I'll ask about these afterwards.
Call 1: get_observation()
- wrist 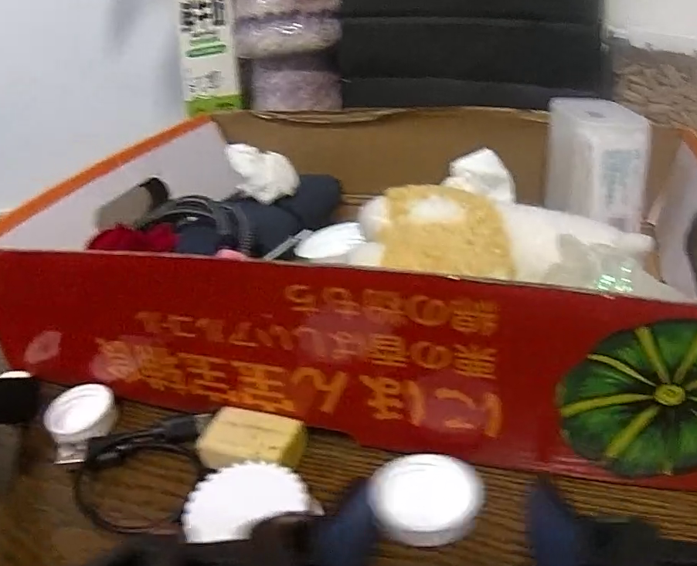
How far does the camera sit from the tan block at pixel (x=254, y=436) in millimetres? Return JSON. {"estimate_mm": 190}
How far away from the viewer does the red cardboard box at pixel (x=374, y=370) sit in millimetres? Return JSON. {"estimate_mm": 172}
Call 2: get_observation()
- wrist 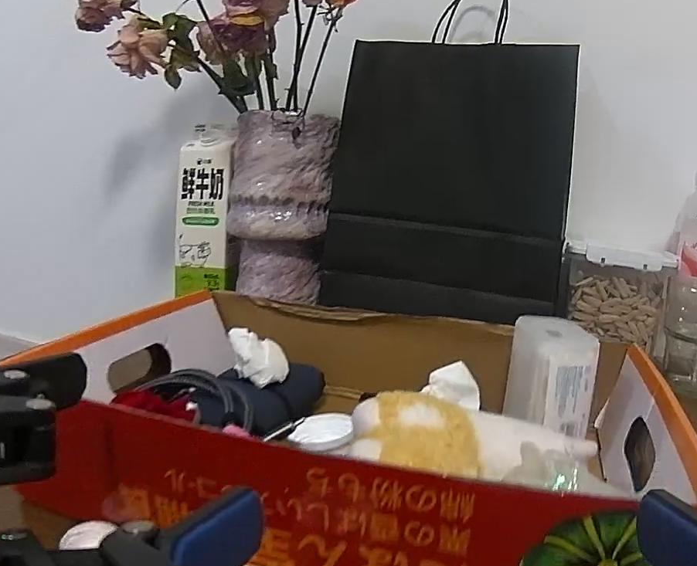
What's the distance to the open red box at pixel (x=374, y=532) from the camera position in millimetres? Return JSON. {"estimate_mm": 194}
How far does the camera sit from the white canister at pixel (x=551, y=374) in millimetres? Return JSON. {"estimate_mm": 314}
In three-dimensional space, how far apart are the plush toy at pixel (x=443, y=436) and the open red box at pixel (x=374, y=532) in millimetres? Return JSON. {"estimate_mm": 63}
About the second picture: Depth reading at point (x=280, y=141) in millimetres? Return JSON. {"estimate_mm": 649}
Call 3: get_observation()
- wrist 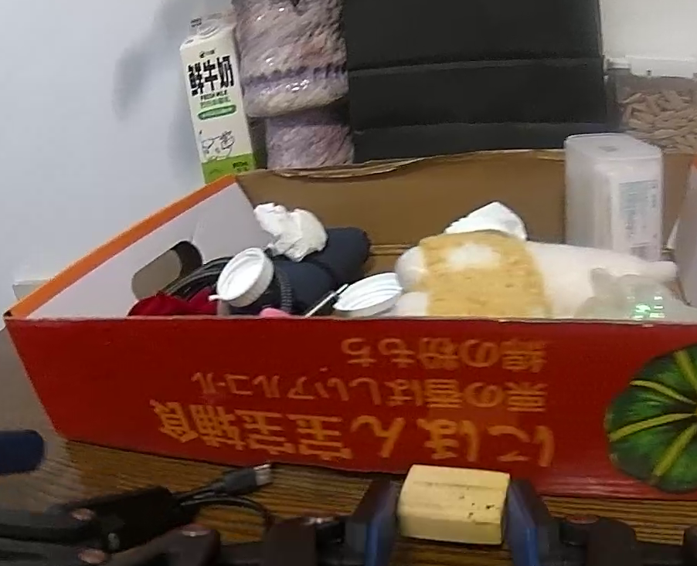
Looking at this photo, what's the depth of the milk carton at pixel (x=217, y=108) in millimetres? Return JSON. {"estimate_mm": 685}
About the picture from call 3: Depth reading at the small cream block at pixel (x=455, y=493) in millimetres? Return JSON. {"estimate_mm": 128}
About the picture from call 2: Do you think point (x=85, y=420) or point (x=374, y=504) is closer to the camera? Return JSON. {"estimate": "point (x=374, y=504)"}
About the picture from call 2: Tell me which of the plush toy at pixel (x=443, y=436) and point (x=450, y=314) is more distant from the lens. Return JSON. {"estimate": "point (x=450, y=314)"}
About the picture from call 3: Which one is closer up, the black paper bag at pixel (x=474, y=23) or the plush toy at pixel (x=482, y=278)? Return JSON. {"estimate": "plush toy"}
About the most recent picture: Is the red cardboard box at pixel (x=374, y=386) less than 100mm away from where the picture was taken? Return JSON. {"estimate": false}
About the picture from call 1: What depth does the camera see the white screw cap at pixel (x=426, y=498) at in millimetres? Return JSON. {"estimate_mm": 158}
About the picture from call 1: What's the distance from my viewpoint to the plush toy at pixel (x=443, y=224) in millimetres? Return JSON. {"estimate_mm": 211}
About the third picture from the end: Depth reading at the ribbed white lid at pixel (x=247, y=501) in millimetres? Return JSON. {"estimate_mm": 156}
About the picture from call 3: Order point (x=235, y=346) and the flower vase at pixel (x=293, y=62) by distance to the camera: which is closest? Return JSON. {"estimate": "point (x=235, y=346)"}
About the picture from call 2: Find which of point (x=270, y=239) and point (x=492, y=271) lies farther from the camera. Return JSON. {"estimate": "point (x=270, y=239)"}
